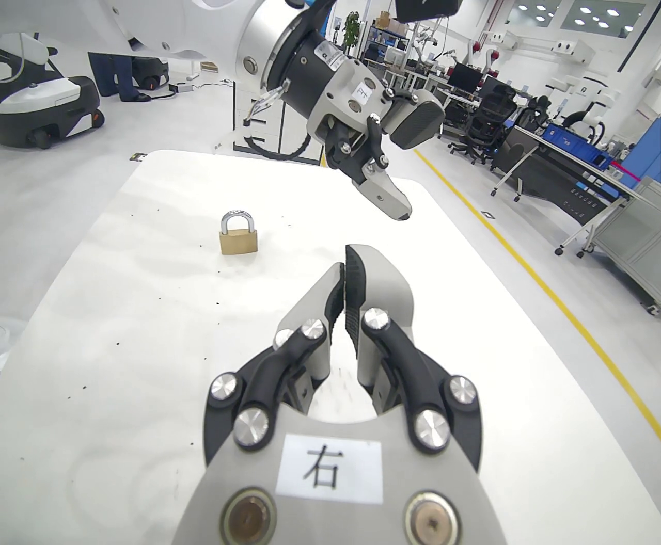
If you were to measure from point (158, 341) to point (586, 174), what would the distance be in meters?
3.26

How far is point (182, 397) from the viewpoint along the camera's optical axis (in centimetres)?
19.2

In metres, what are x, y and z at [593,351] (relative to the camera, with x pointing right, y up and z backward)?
(1.532, -0.573, -1.356)

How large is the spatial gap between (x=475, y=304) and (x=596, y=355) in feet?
5.70

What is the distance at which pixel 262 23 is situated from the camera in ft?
0.54

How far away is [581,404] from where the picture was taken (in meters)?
0.26

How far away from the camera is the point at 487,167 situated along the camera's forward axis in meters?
3.83

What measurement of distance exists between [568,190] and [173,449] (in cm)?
337.4

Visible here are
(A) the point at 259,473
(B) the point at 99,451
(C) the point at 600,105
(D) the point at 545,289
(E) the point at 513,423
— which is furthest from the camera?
(C) the point at 600,105

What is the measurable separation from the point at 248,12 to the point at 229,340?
268 mm

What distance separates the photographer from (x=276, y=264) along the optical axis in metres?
0.33

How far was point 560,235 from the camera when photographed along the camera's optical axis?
2.50 m

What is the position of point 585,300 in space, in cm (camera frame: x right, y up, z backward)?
(184.7, -33.7, -172.6)

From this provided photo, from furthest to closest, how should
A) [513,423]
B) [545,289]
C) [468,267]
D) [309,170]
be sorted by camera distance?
[545,289] > [309,170] > [468,267] > [513,423]

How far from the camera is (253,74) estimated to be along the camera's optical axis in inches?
7.52

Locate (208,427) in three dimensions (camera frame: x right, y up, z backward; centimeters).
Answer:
(-3.4, -4.6, -6.2)

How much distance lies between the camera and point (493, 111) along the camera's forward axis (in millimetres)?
3475

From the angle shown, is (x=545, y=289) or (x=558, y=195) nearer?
(x=545, y=289)

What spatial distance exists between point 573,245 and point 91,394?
3.41 meters

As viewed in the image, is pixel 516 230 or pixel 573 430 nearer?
pixel 573 430

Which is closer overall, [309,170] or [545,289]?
[309,170]

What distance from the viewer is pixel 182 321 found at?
0.792 ft

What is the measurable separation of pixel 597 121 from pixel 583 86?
2.022ft
